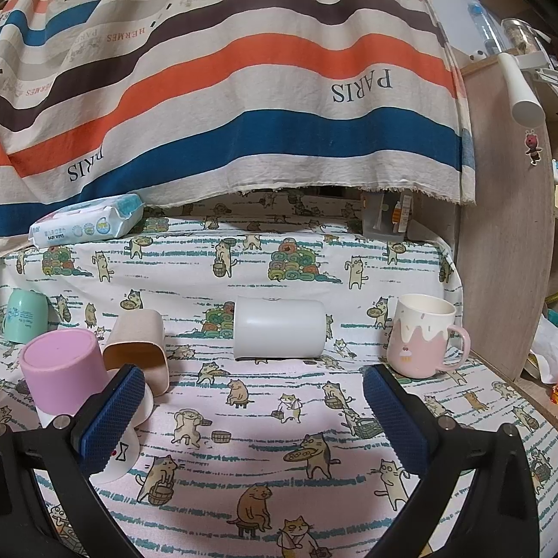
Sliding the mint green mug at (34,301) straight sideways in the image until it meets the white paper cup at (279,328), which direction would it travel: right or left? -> right
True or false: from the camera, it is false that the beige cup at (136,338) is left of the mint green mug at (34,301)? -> true
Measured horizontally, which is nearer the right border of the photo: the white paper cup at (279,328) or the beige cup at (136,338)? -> the white paper cup
